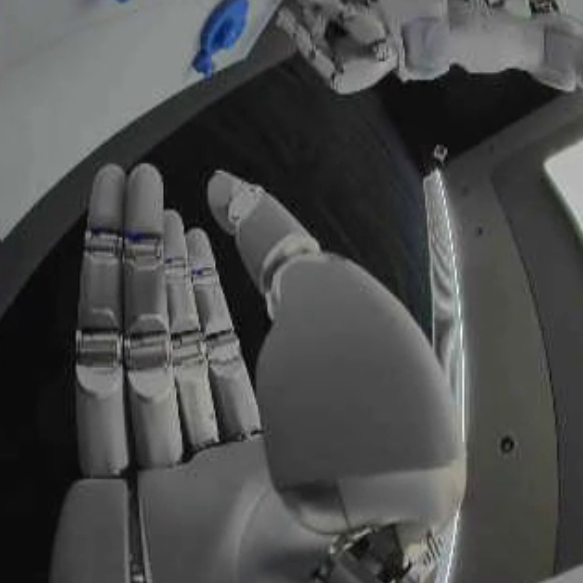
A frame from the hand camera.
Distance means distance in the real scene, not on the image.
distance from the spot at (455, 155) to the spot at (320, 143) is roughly 7.5 feet
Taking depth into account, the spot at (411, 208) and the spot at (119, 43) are 8.0 feet apart.
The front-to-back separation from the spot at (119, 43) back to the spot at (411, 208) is 6.7 feet.
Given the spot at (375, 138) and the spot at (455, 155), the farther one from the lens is the spot at (455, 155).
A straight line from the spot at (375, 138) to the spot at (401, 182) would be 1.4 feet long.
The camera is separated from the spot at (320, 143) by 4.1 feet.
